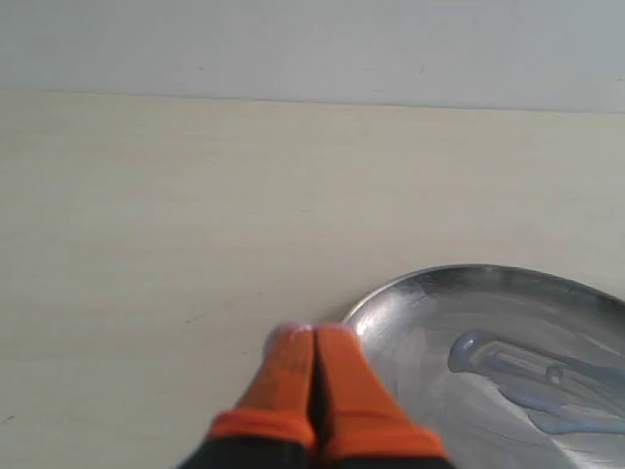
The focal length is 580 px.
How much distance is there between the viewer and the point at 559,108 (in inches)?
28.21

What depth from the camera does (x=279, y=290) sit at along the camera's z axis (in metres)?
0.407

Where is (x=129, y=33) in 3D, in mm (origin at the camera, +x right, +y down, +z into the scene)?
(-190, -208, 605)

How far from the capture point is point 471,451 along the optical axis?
1.040 feet

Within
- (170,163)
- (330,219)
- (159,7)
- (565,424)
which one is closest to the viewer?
(565,424)

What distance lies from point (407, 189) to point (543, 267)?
139 mm

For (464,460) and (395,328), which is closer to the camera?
(464,460)

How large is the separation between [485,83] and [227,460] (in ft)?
2.233

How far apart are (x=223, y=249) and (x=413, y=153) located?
248mm

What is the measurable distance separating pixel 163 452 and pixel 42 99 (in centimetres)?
45.9

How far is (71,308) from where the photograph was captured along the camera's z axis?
0.376 metres

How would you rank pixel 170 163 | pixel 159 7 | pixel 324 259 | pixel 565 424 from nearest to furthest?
pixel 565 424
pixel 324 259
pixel 170 163
pixel 159 7

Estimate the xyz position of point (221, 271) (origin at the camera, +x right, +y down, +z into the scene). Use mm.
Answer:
(-65, 26, 418)

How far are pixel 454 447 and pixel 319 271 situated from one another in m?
0.156

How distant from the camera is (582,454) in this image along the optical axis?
0.322m

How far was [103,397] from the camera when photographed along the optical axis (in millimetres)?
324

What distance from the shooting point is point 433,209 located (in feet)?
1.672

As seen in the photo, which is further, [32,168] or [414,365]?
[32,168]

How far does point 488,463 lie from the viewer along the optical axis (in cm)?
31.2

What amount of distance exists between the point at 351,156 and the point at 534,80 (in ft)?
0.885

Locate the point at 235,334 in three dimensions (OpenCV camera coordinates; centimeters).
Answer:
(-4.8, 6.3, 36.9)

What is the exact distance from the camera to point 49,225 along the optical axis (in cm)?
44.5

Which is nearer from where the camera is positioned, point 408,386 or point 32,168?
point 408,386
